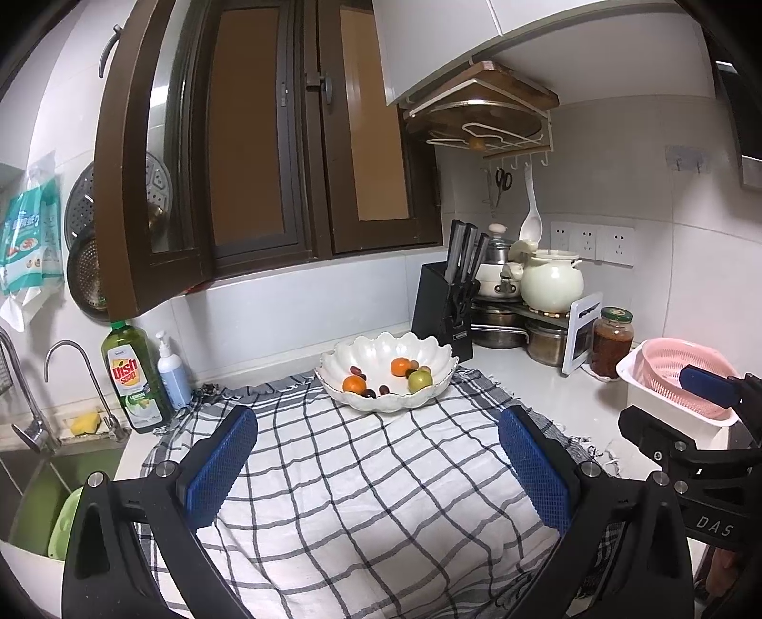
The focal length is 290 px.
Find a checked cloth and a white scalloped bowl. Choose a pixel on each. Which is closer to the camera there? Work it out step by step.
Checked cloth: at (352, 482), depth ≈ 36.1 cm
White scalloped bowl: at (432, 345), depth ≈ 64.8 cm
Comparison: 36.1 < 64.8
Answer: checked cloth
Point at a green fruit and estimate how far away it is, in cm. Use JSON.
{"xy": [419, 379], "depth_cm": 53.6}
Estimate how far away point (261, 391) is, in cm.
60.3
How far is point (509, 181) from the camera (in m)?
0.638
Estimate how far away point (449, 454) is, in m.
0.395
